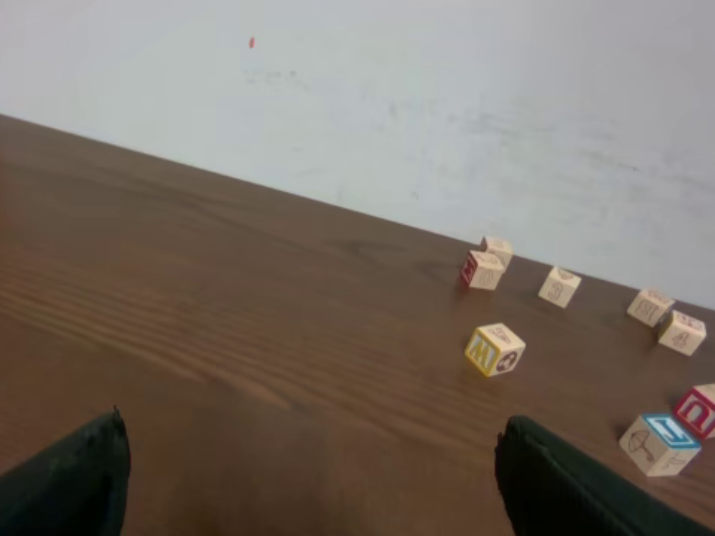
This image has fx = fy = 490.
Q1. Seen from the camera, which is farther off, pixel (370, 358) or pixel (711, 122)?
1) pixel (370, 358)
2) pixel (711, 122)
A1. 2

Q2. Pixel (45, 249) vs pixel (6, 185), which is nearer the lens?
1) pixel (6, 185)
2) pixel (45, 249)
A2. 2

Q3. distance from camera to pixel (88, 325)?
1) 94 centimeters
2) 56 centimeters
3) 34 centimeters
4) 20 centimeters
A3. 3

Q4. I want to know how far pixel (6, 185) is from pixel (45, 249).
1) 14 centimeters
2) 26 centimeters
A4. 1

Q5. What's the camera depth reading for pixel (674, 160)?
1) 56 centimeters
2) 95 centimeters
3) 161 centimeters
A5. 1

Q6. Estimate how far from the lens pixel (216, 422) is.
1) 19 centimeters
2) 30 centimeters
A6. 2

